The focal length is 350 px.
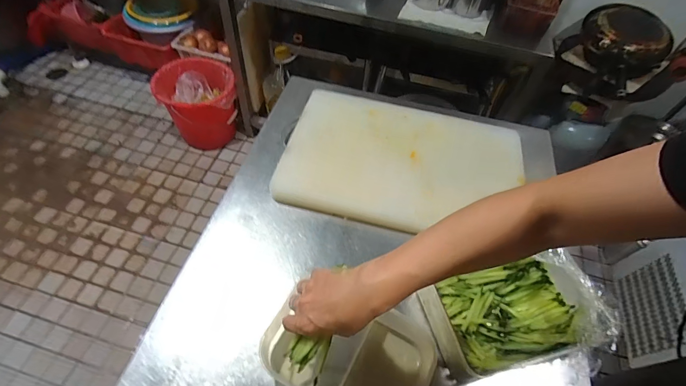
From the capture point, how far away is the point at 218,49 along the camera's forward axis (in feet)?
5.101

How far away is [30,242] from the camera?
126.2 cm

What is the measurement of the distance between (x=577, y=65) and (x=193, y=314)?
1.309 meters

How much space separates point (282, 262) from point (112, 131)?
1.537m

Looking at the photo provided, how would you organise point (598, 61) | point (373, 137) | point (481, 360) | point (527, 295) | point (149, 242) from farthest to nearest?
point (149, 242), point (598, 61), point (373, 137), point (527, 295), point (481, 360)

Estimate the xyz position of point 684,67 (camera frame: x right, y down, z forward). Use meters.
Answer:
(1.294, -0.474, 1.314)

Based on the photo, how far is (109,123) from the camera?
5.460ft

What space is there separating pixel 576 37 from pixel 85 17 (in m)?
2.109

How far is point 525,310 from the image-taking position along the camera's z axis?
0.496 meters

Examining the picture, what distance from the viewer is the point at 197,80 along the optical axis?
1.497 m

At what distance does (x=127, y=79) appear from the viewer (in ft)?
6.204

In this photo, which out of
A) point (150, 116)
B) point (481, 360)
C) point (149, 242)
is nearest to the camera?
point (481, 360)

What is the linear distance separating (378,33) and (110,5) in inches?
62.36

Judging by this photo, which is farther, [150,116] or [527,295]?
[150,116]

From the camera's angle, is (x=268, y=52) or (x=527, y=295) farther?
(x=268, y=52)

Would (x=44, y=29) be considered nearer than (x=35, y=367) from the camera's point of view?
No

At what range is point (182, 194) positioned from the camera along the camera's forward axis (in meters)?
1.473

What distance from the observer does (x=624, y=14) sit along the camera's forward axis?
1024 millimetres

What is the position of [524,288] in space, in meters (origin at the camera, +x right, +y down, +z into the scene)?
(0.265, 0.139, 0.506)

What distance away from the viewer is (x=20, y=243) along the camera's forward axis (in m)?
1.269

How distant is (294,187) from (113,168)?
1281 millimetres

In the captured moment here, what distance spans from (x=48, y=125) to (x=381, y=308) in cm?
194.4

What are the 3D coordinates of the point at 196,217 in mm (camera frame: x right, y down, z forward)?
(-601, 100, 1419)
